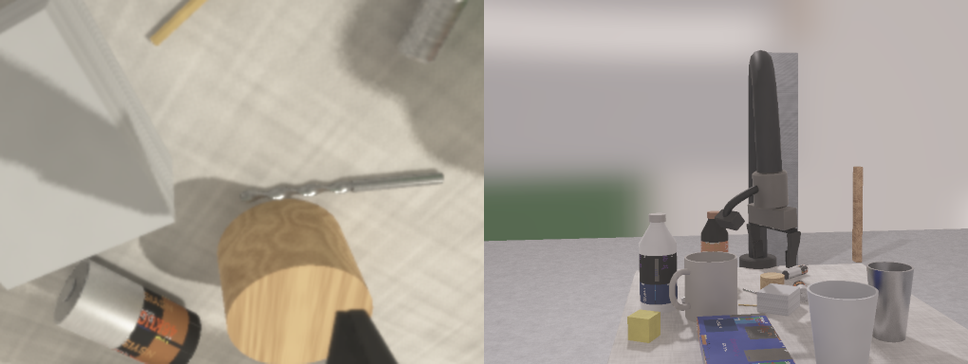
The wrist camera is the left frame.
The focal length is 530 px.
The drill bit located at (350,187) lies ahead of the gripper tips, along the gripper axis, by 0.077 metres.
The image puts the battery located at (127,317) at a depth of 0.185 metres.
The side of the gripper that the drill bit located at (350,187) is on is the right.
